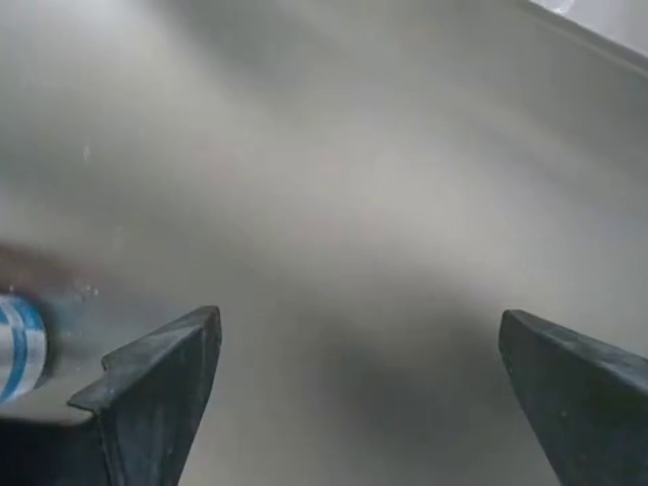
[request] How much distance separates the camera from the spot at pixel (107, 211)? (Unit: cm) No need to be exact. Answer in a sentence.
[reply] Looking through the camera, the spot at pixel (107, 211) is about 20cm away.
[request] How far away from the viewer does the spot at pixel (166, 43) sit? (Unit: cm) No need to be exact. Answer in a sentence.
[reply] The spot at pixel (166, 43) sits 21cm from the camera.
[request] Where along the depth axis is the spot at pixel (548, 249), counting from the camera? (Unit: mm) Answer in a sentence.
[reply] The camera sees the spot at pixel (548, 249) at a depth of 157mm.
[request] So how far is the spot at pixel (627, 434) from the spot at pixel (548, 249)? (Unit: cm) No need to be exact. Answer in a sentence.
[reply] Measured in 3D, the distance from the spot at pixel (627, 434) to the spot at pixel (548, 249) is 10cm.
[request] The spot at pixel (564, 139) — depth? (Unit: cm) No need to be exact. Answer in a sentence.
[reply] In camera coordinates, the spot at pixel (564, 139) has a depth of 16cm.
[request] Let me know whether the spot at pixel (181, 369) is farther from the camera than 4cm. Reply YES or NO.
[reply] YES
